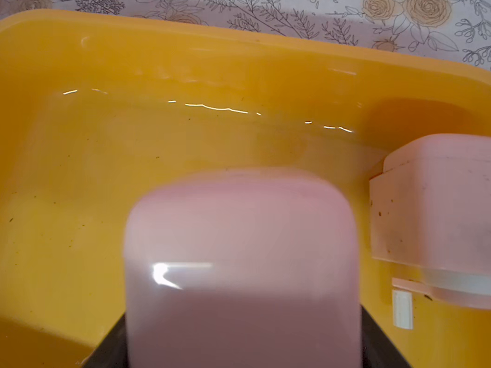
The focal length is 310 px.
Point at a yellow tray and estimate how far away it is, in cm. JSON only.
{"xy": [83, 107], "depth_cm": 25.8}
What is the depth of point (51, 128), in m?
0.255
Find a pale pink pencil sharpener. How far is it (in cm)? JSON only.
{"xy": [197, 279], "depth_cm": 7.0}
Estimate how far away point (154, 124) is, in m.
0.251
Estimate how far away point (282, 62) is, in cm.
19.6
